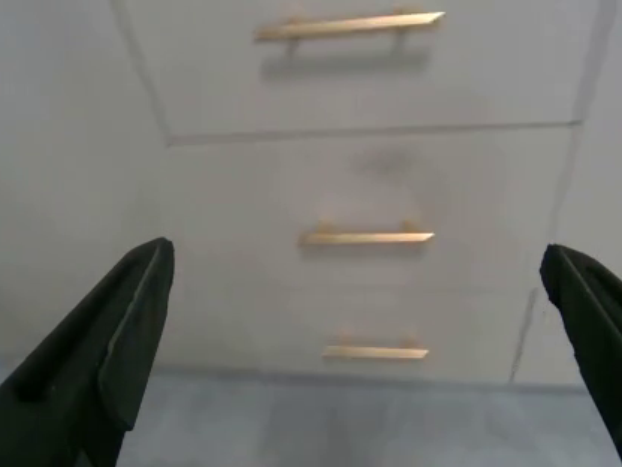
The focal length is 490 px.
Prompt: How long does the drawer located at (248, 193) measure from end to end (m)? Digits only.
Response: 0.447

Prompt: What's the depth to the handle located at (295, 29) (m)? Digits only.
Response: 0.407

